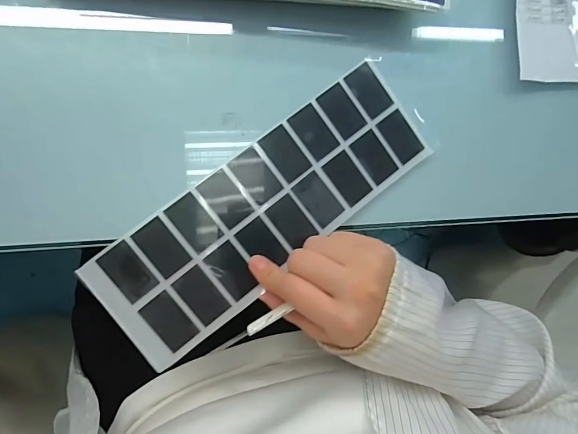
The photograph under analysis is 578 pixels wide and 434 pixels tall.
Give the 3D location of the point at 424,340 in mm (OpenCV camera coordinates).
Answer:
(87, 80, 218)

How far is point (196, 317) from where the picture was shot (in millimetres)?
248

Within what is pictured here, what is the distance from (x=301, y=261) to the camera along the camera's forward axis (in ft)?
0.733

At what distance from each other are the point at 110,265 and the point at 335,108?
8.05 inches

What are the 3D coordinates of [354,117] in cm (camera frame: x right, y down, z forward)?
(5.2, -7.9, 27.3)

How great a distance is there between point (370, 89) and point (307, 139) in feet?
0.219

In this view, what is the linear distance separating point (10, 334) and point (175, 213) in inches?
25.04

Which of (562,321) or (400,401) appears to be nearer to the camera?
(400,401)

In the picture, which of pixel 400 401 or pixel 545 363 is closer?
pixel 400 401

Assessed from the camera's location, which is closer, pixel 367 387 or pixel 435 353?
pixel 435 353

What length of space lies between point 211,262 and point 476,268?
2.552 feet

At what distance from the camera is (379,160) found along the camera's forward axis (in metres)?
0.277

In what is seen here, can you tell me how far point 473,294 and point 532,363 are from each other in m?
0.480

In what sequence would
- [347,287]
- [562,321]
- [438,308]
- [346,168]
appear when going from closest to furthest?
[347,287] < [438,308] < [346,168] < [562,321]

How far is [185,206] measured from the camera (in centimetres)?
24.9

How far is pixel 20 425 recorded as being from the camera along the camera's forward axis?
0.483 metres

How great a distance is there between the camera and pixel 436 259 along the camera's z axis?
37.09 inches

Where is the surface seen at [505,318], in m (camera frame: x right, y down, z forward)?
(0.216, 0.101, 0.339)

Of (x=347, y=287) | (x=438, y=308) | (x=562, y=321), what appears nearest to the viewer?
(x=347, y=287)

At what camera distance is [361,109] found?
0.896 ft

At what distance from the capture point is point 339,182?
27.1 centimetres

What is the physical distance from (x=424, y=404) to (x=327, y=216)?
5.94 inches

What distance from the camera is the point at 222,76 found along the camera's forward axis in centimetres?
29.6
